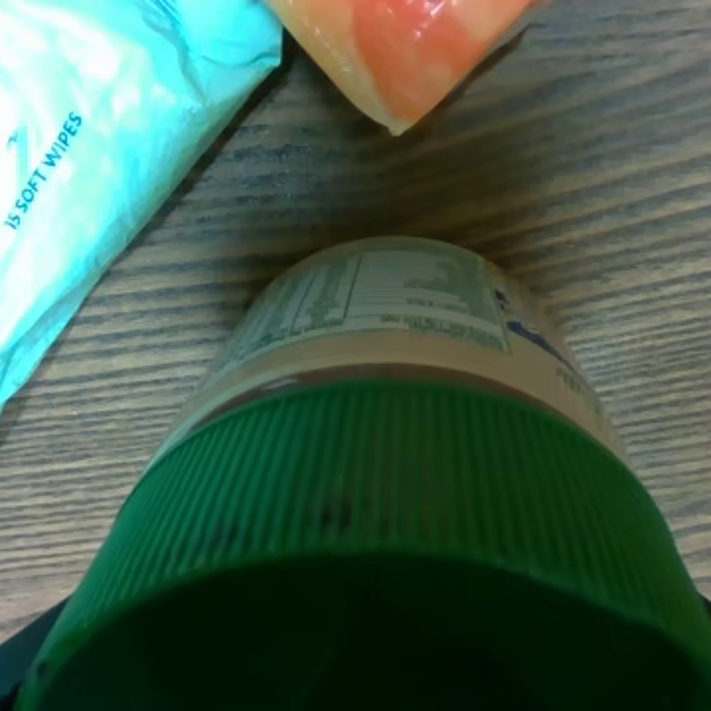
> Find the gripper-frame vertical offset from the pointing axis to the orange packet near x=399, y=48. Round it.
The gripper should go 7 cm up.
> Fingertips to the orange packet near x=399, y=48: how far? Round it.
That's about 8 cm.
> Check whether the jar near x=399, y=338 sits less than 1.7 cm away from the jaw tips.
No
